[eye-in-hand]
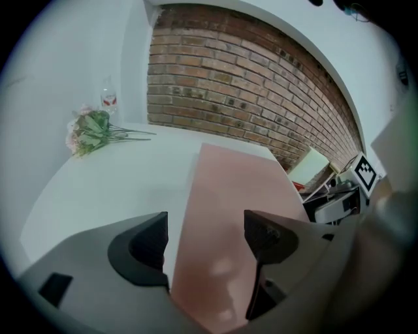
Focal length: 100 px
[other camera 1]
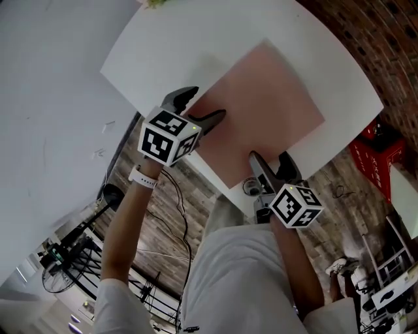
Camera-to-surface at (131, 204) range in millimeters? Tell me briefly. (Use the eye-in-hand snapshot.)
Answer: 148 mm from the camera.
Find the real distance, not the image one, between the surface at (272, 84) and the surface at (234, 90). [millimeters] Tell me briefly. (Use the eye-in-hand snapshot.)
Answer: I get 248 mm.
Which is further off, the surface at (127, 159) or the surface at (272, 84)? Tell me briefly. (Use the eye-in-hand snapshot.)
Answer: Probably the surface at (272, 84).
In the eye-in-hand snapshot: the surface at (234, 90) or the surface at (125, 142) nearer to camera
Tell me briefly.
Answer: The surface at (125, 142) is in front.
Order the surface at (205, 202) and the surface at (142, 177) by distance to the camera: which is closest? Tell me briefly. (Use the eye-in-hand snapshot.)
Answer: The surface at (205, 202), by the look of it.
